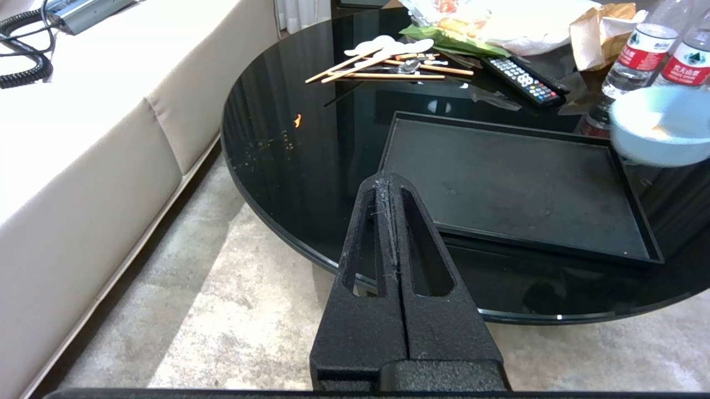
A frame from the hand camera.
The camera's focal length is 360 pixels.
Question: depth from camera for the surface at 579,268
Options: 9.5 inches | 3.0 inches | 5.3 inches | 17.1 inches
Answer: 17.1 inches

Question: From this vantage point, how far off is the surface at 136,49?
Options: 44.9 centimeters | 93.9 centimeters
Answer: 93.9 centimeters

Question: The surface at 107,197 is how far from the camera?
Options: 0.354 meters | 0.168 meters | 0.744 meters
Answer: 0.744 meters

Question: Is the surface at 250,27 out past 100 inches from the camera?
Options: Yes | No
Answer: No

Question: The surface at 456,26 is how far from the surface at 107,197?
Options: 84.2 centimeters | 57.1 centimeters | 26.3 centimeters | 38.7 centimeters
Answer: 84.2 centimeters

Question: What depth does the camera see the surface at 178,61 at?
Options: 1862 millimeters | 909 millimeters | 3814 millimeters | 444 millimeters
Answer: 909 millimeters

